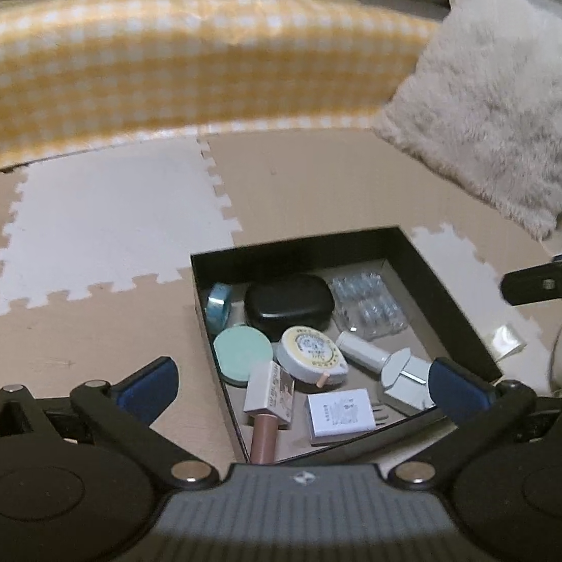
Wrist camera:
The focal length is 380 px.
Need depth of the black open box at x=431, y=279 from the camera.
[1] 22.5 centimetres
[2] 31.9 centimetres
2

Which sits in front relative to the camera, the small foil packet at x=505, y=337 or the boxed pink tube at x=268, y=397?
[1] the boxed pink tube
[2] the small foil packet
1

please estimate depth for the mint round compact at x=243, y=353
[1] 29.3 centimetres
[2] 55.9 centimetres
1

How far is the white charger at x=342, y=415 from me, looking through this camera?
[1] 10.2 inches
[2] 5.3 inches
1

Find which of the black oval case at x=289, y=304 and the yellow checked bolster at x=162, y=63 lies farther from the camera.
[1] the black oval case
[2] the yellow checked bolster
2

